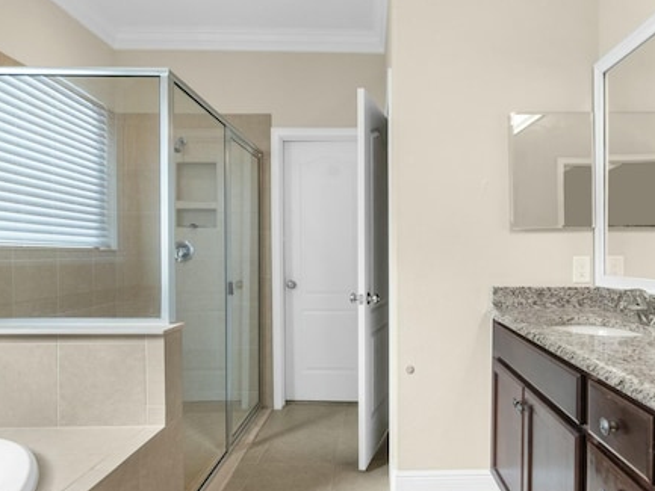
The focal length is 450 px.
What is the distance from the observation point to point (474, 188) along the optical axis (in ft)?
6.63

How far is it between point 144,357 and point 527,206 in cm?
173

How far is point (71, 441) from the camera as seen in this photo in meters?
1.67

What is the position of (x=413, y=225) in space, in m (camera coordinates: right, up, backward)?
(0.41, 0.09, -2.05)

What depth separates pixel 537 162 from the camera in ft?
6.45

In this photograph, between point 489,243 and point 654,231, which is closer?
point 654,231

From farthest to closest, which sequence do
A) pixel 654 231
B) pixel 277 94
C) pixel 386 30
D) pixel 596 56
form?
pixel 277 94 → pixel 386 30 → pixel 596 56 → pixel 654 231

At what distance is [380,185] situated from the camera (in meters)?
2.60

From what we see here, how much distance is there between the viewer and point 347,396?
134 inches

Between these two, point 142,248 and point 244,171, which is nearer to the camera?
point 142,248

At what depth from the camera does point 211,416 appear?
2.41m

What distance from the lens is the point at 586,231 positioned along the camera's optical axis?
6.47 feet

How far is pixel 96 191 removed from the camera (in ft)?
7.21

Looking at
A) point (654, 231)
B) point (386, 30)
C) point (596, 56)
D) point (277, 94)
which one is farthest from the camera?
point (277, 94)

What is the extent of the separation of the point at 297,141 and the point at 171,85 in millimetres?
1506

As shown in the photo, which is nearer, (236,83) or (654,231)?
(654,231)

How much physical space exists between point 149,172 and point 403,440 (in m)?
1.66

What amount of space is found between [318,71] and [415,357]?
224cm

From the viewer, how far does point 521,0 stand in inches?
78.6

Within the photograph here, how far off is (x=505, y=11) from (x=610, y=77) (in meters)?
0.57

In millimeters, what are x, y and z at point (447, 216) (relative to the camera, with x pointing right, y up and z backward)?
(565, 135, -2032)

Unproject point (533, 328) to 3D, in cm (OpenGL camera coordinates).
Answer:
(72, -29, -148)

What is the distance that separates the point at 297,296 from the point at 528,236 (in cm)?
192
